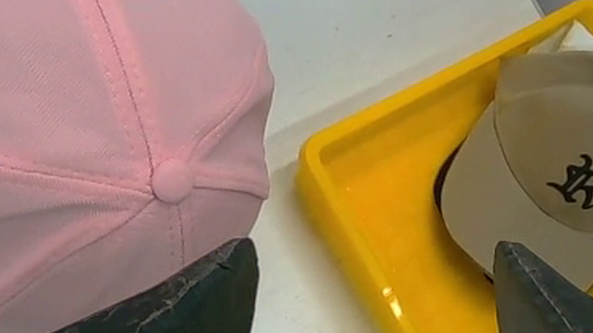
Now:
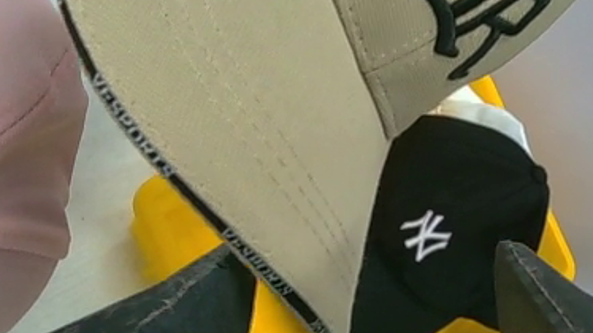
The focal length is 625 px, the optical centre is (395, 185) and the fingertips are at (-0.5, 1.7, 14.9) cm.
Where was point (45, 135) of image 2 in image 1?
[254, 107]
